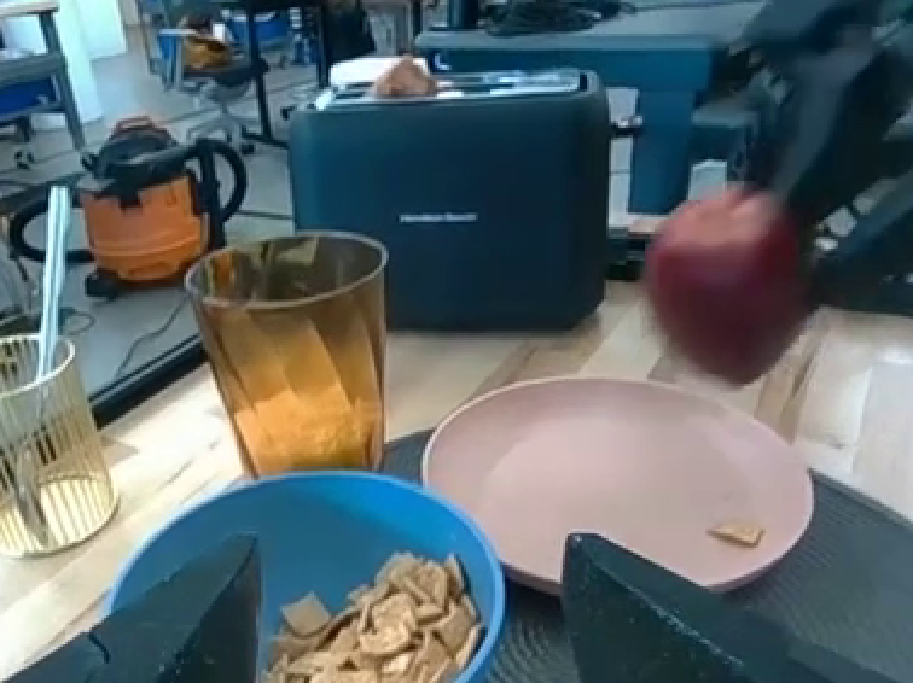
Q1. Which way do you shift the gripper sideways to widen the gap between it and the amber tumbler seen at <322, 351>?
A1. right

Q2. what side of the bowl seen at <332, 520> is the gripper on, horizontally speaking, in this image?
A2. right

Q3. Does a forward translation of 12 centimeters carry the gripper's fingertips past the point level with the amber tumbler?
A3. no

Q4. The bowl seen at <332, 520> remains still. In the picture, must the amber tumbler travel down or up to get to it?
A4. down

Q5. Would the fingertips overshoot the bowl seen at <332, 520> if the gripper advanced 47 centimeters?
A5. yes

